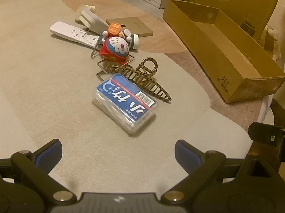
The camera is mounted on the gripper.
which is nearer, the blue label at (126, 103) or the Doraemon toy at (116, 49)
The blue label
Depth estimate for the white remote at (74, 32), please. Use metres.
0.375 metres
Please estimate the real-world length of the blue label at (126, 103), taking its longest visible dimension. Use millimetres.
75 millimetres
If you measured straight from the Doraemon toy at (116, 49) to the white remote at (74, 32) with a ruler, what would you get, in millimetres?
131 millimetres
